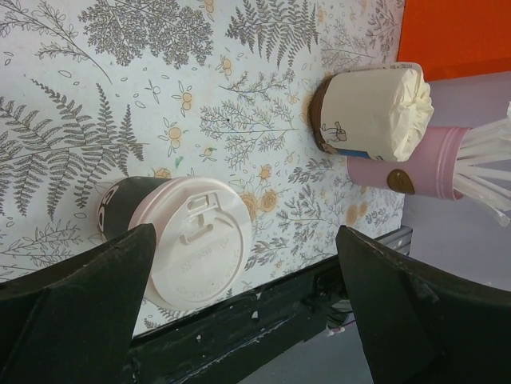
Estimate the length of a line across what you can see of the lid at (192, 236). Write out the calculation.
Real size ≈ 8.4 cm
Opposite edges: (179, 179), (209, 303)
Size in pixels = √((209 - 179)² + (303 - 179)²) = 128 px
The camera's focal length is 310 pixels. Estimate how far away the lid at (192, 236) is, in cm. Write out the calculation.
Distance = focal length · real size / size in pixels = 310 · 8.4 / 128 = 20.3 cm
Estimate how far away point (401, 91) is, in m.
0.347
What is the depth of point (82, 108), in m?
0.242
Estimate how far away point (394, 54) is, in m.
0.566
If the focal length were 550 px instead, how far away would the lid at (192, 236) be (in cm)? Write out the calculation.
Distance = focal length · real size / size in pixels = 550 · 8.4 / 128 = 36.1 cm
